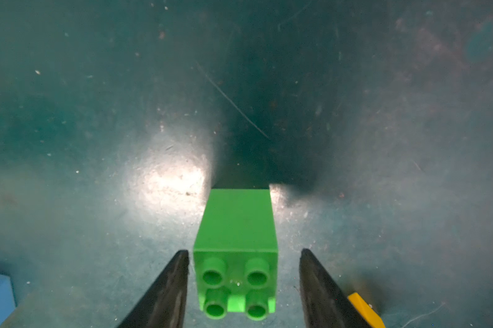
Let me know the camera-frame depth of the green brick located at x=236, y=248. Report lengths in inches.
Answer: 3.1in
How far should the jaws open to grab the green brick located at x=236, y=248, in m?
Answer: 0.031m
